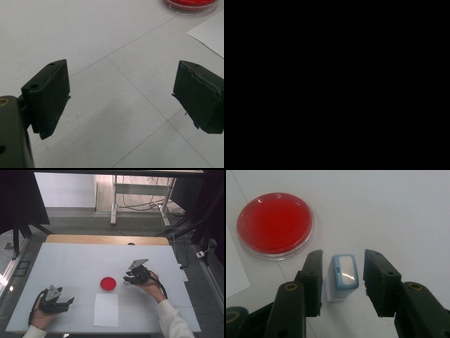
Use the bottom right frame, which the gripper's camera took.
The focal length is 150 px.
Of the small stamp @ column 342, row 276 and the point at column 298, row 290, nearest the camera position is the point at column 298, row 290.
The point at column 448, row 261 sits 17.4 centimeters from the camera.
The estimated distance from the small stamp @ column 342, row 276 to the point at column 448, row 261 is 14.5 centimeters.
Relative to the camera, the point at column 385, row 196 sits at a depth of 20.5 centimeters.
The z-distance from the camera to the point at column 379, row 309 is 7.9 centimeters.
